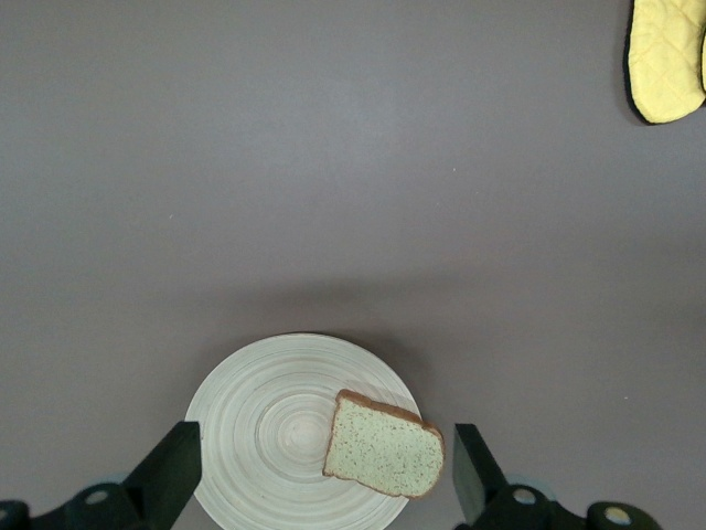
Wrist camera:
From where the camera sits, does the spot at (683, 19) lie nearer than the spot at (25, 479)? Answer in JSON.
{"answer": true}
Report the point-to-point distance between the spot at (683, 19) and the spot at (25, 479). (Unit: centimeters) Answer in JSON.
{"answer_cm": 98.6}
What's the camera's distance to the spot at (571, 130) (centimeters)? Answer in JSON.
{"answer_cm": 50.5}
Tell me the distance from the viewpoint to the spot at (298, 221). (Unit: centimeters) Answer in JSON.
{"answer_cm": 51.6}
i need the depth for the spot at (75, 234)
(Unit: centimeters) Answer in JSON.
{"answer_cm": 50.8}
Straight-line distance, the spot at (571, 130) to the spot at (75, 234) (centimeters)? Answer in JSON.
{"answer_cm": 60.6}
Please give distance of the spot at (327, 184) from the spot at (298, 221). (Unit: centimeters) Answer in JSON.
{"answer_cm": 5.5}
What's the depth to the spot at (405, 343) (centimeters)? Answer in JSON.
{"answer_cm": 55.0}
